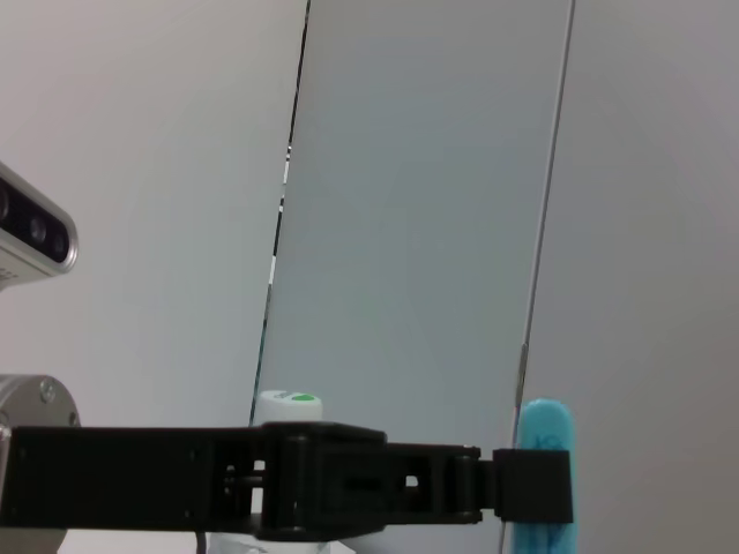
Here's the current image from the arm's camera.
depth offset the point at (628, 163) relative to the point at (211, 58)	-29.4 cm
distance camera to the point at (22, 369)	69.7 cm
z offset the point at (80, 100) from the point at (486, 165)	12.0 cm
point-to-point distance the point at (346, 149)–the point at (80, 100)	27.1 cm
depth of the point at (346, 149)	75.0 cm
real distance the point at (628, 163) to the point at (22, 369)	58.9 cm
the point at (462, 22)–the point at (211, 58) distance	29.8 cm
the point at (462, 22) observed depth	63.3 cm
